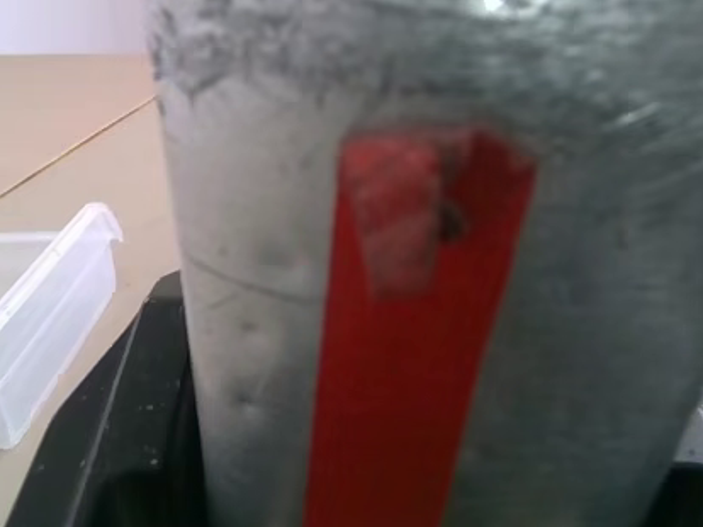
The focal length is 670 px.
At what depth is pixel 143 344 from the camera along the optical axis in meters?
0.067

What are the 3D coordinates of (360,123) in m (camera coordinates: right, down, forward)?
(0.001, -0.011, 0.053)

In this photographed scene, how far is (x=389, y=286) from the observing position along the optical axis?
0.193 feet

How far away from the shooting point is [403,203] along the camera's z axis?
55 millimetres

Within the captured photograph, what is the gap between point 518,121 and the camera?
0.167 ft

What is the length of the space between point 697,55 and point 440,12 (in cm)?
1.9

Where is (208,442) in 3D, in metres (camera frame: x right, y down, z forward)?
(-0.013, 0.016, 0.061)

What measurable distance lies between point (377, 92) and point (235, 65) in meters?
0.012

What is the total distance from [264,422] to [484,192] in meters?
0.026

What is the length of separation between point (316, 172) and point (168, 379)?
0.025m

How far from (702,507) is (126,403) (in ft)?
0.176

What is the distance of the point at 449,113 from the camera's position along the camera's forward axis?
0.168 ft

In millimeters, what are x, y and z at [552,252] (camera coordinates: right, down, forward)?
(16, -1, 56)

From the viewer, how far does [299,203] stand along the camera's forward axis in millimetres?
57

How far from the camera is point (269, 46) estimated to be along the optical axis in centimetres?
5.3

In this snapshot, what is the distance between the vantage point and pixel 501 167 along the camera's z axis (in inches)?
2.08

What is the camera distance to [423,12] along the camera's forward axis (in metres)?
0.048
